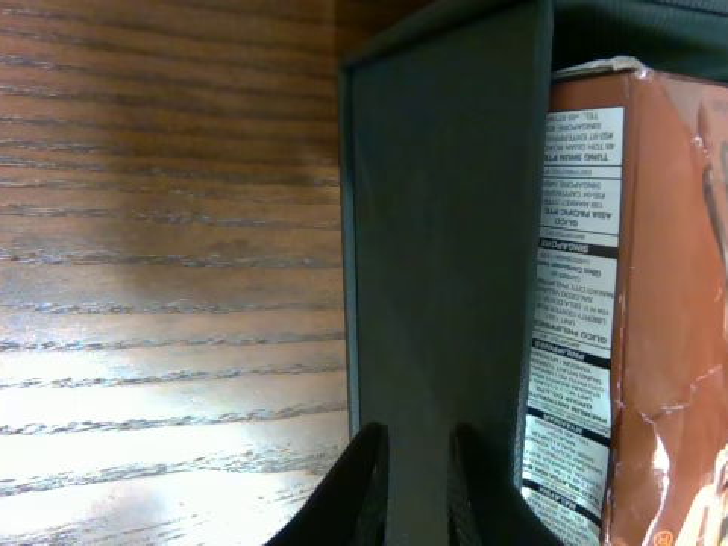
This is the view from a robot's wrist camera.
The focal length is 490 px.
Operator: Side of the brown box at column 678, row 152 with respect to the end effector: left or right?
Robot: right
